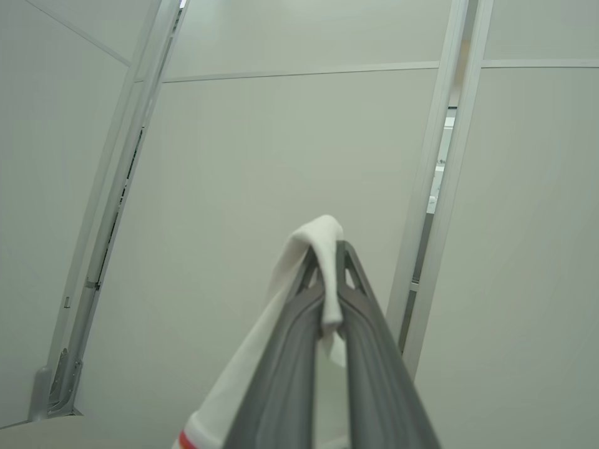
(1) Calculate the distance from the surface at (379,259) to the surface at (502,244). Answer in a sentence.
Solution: The surface at (379,259) and the surface at (502,244) sit about 20.4 cm from each other.
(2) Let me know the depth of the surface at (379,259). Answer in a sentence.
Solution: From where the picture was taken, the surface at (379,259) is about 55.7 cm away.
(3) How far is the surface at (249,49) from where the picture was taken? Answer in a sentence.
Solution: Relative to the camera, the surface at (249,49) sits at a depth of 74.4 cm.
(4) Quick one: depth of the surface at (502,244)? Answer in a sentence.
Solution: The distance from the camera to the surface at (502,244) is 48.0 cm.
